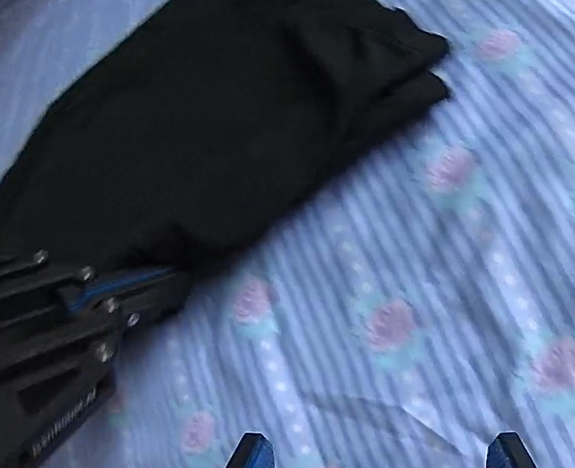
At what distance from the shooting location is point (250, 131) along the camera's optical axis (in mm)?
247

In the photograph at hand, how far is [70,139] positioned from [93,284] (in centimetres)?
22.0

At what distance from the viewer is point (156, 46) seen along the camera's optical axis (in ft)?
1.145

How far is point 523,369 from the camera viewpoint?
141 millimetres

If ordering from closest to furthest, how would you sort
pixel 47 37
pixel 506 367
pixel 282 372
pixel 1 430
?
pixel 1 430 < pixel 506 367 < pixel 282 372 < pixel 47 37

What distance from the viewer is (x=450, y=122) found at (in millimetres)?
191

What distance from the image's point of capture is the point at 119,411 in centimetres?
23.2

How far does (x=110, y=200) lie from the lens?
11.52 inches

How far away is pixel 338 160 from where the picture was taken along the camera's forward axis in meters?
0.209

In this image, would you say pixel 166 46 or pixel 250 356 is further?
pixel 166 46

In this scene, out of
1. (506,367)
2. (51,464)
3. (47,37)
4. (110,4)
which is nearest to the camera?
(506,367)

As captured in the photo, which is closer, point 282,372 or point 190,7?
point 282,372

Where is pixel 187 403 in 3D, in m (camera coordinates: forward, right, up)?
(0.209, -0.049, -0.077)

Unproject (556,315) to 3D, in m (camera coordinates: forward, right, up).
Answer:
(0.141, 0.092, -0.026)

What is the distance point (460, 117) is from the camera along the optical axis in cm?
19.0

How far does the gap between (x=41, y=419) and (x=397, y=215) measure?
15.3cm

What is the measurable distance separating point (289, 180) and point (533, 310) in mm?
121

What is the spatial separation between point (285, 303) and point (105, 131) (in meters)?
0.220

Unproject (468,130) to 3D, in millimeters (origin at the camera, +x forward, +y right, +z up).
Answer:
(186, 74, 46)

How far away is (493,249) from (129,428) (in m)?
0.197

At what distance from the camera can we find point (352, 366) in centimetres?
17.4

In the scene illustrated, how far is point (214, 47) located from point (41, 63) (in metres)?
0.367

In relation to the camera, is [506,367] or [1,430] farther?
[506,367]
